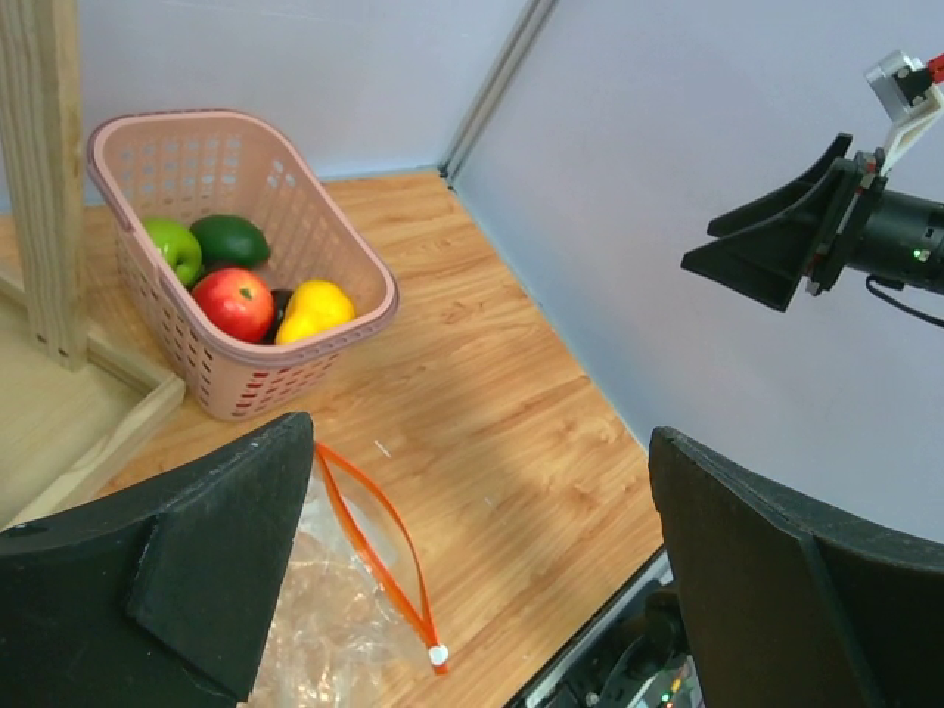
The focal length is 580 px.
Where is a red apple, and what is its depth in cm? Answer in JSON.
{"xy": [233, 298], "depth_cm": 55.0}
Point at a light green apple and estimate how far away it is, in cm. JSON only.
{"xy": [171, 236], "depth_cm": 60.0}
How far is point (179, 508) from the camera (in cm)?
8.5
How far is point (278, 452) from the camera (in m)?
0.12
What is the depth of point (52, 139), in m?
0.36
